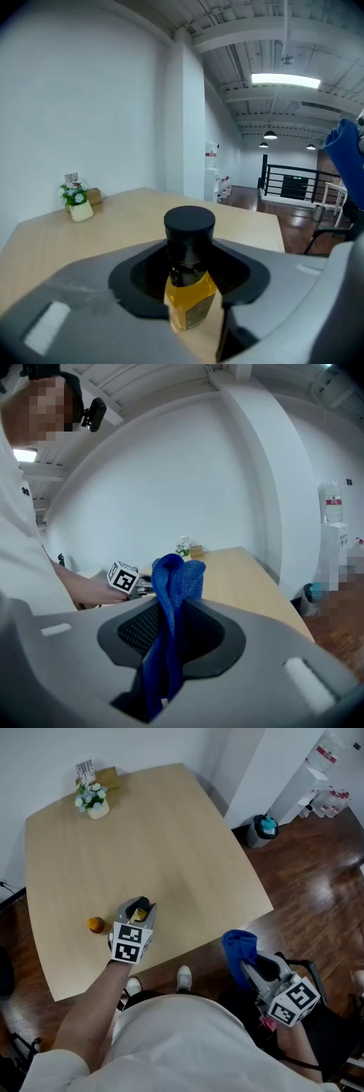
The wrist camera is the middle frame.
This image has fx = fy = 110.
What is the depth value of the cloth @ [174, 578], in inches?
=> The depth is 4.0 in.
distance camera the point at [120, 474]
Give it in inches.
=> Roughly 44.0 in from the viewpoint.
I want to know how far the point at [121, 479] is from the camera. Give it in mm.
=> Around 1134 mm.
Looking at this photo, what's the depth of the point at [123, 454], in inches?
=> Maybe 40.6 in.
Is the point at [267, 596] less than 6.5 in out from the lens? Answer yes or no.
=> no
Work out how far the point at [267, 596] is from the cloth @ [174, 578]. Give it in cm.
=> roughly 49.9 cm
